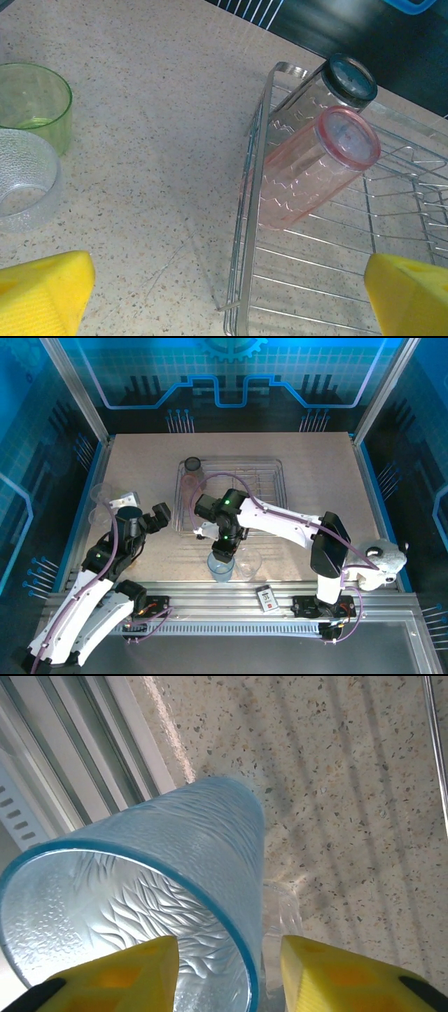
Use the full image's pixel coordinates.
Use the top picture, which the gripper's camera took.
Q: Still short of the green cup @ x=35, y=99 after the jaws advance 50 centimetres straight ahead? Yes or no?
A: no
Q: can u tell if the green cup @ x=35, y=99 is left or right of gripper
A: Left for the green cup @ x=35, y=99.
